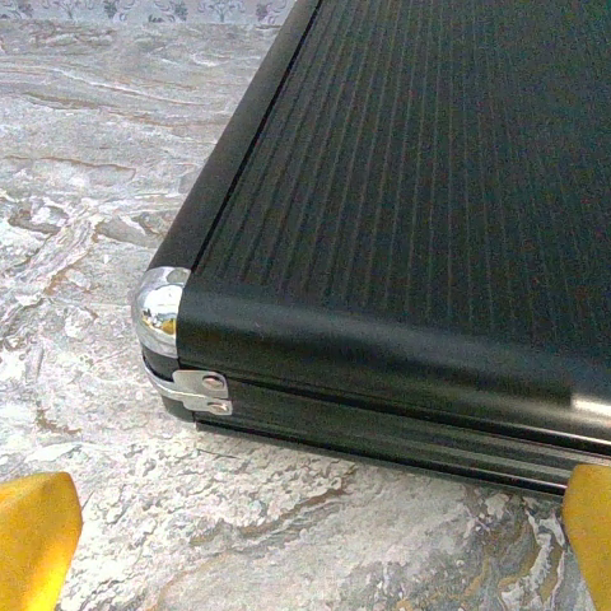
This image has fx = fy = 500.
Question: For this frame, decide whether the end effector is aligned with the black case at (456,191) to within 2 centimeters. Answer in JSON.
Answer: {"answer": false}

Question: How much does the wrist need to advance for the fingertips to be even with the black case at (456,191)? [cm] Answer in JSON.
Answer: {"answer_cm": 7.9}

